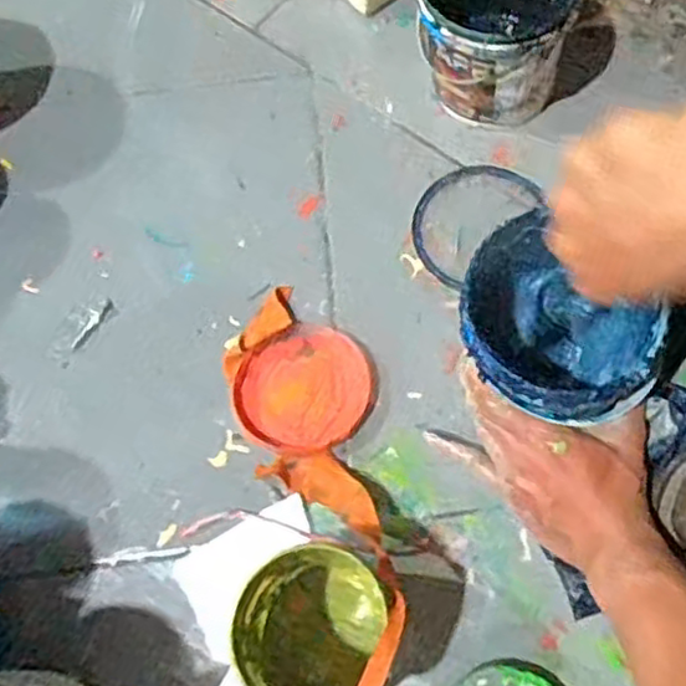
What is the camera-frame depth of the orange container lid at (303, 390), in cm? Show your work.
Opposite edges: (231, 389), (376, 389)
True size across the line of sight ≈ 10.8 cm
Size in pixels = 376 - 231 = 145 px
Focal length ≈ 800 px
Depth = focal length · true size / size in pixels = 800 · 10.8 / 145 = 59.6 cm
